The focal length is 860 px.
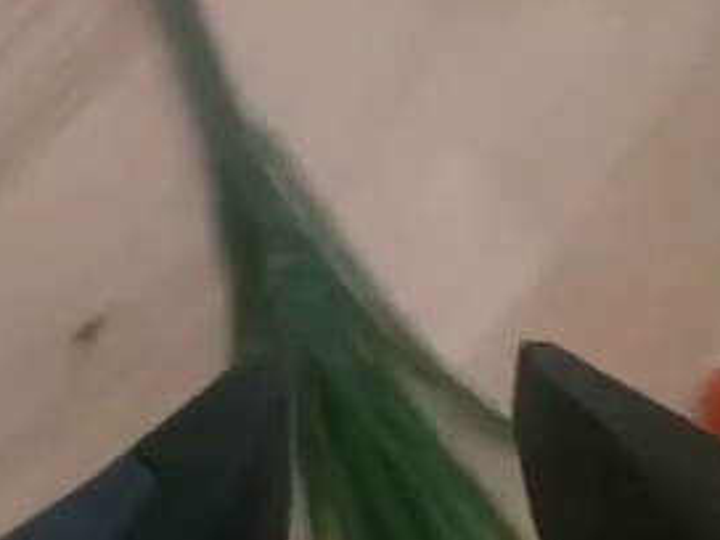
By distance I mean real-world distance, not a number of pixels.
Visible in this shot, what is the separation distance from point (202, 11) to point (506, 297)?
0.291 feet

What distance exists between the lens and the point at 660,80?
208 mm

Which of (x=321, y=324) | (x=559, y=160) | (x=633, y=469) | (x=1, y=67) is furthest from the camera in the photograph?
(x=559, y=160)

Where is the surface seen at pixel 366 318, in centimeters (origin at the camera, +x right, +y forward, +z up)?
(0.1, 17.9, -1.0)

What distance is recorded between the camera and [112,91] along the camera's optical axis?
0.533 ft

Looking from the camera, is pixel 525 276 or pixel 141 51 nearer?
pixel 141 51

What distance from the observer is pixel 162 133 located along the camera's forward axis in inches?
6.51

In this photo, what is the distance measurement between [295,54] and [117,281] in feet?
0.192

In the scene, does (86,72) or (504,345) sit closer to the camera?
(86,72)

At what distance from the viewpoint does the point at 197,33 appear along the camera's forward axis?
16.8 centimetres

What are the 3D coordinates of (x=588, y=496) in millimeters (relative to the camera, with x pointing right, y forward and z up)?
(22, 83, -21)

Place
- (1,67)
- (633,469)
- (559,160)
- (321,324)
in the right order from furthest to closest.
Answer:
(559,160)
(321,324)
(1,67)
(633,469)

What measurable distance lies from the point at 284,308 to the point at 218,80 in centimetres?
4.7

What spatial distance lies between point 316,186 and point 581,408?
100 mm

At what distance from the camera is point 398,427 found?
0.180 metres

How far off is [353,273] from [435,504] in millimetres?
51

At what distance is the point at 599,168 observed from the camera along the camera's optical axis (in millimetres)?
201

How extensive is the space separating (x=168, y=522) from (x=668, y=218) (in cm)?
17.1

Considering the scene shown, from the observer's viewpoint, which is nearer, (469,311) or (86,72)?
(86,72)

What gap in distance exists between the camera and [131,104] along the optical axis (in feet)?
0.536

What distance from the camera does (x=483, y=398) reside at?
0.189 m

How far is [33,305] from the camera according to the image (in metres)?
0.156

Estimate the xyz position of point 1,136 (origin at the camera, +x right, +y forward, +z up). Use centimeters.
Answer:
(-6.6, 15.5, 2.5)
